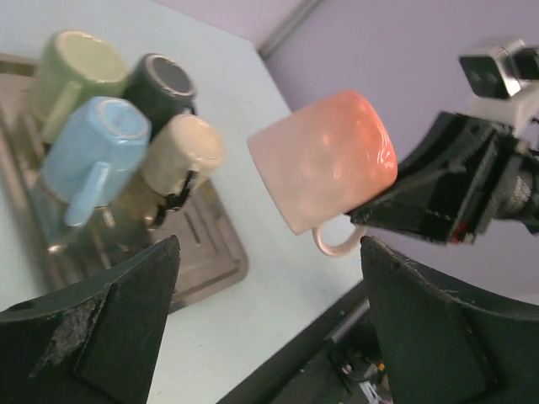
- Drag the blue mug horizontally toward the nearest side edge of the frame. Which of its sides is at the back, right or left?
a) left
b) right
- b
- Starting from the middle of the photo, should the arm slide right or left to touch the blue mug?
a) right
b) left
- b
